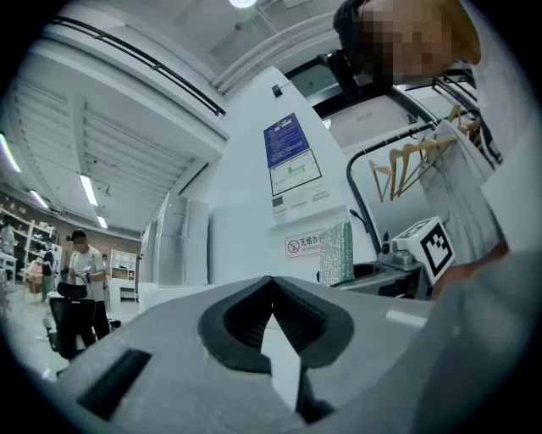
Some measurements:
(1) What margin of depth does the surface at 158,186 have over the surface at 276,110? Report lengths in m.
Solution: 0.953 meters
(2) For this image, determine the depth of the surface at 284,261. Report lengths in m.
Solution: 0.623 meters
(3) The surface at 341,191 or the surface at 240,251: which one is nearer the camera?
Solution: the surface at 341,191
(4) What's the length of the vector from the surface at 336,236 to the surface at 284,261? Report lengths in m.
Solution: 0.512 meters
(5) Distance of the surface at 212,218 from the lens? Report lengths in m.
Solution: 1.089 meters
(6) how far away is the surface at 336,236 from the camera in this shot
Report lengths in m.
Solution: 0.155 meters
